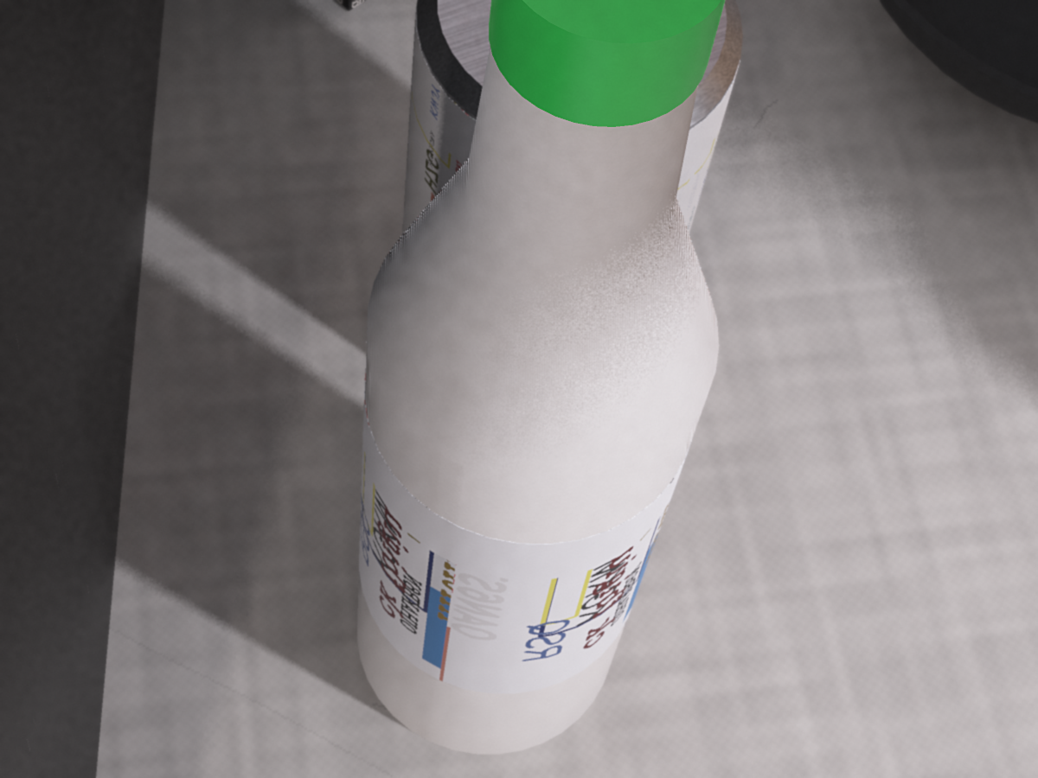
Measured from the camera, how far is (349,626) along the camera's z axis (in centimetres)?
43.8

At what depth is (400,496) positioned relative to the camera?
334 mm

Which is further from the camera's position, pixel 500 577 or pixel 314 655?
pixel 314 655

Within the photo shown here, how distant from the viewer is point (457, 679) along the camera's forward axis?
0.388 meters

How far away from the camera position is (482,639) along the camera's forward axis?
0.366 metres

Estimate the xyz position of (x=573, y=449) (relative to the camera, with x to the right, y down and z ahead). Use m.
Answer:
(0.009, 0.010, 0.302)

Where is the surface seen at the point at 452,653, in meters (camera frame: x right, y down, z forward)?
(-0.013, 0.053, 0.377)

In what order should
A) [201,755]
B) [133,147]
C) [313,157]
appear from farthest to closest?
[313,157]
[133,147]
[201,755]

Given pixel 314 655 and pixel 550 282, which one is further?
pixel 314 655

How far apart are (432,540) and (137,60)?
0.597 feet

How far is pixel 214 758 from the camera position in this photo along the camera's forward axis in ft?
1.380

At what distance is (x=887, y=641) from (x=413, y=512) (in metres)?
0.161

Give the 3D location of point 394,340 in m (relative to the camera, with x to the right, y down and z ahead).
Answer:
(-0.020, -0.008, 0.307)

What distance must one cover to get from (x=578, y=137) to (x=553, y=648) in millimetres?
149

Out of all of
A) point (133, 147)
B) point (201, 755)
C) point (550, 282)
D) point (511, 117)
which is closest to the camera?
point (511, 117)

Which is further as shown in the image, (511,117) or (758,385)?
(758,385)

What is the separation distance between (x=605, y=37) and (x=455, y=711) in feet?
0.679

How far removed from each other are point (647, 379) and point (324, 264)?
20.3 centimetres

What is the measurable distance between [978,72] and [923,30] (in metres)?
0.018

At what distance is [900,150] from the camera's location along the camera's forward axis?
0.520m

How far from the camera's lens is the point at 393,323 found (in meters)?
0.307

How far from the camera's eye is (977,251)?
505 mm

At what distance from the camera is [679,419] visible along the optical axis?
310mm
